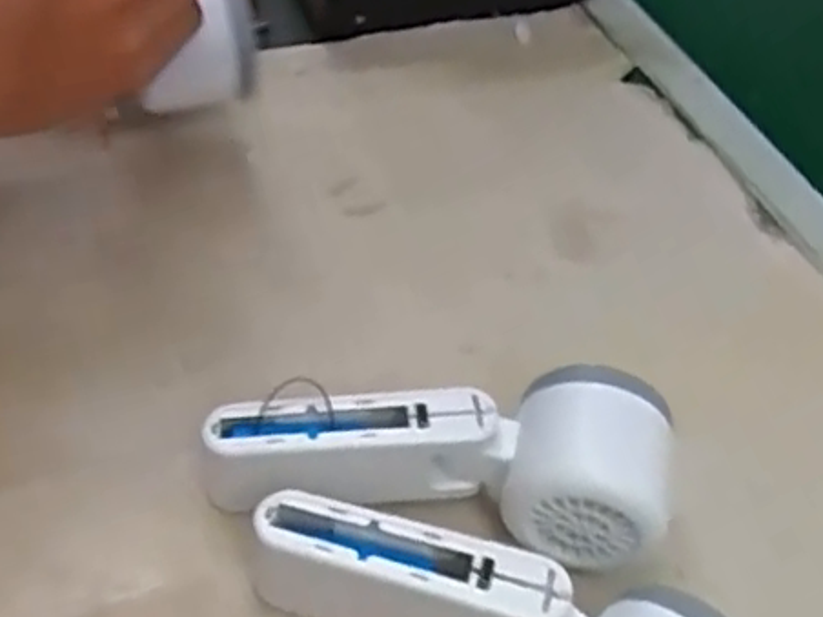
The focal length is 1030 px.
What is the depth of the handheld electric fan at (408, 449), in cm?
37.1
